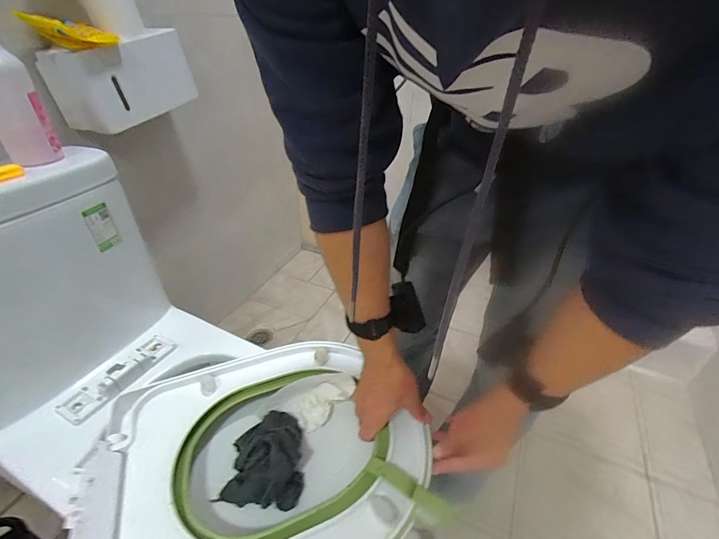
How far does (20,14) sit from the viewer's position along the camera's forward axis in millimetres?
588

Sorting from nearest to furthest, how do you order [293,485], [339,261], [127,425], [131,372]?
[339,261] → [293,485] → [127,425] → [131,372]

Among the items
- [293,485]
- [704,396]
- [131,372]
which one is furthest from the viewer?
[704,396]

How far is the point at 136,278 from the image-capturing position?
2.253 feet

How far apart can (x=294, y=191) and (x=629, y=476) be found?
1.398 meters

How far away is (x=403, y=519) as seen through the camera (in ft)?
1.387

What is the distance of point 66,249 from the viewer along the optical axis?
558 mm

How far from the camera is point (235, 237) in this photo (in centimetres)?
127.2

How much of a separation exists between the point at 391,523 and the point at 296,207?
4.184ft

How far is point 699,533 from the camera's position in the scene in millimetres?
760

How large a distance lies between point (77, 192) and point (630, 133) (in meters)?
0.711

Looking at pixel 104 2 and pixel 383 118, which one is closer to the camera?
pixel 383 118

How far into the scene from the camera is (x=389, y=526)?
16.44 inches

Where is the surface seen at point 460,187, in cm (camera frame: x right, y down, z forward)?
(13.6, -11.1, 47.8)

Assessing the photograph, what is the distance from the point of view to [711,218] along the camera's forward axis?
20.3 cm

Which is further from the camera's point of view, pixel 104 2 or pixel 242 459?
pixel 104 2

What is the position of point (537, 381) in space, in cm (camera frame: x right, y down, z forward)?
(19.2, 12.1, 38.0)

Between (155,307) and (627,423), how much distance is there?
1.208 m

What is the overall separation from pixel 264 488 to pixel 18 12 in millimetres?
829

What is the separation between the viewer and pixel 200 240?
1.128 metres

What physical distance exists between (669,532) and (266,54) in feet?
3.804

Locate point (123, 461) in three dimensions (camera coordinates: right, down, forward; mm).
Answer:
(-325, 264, 496)
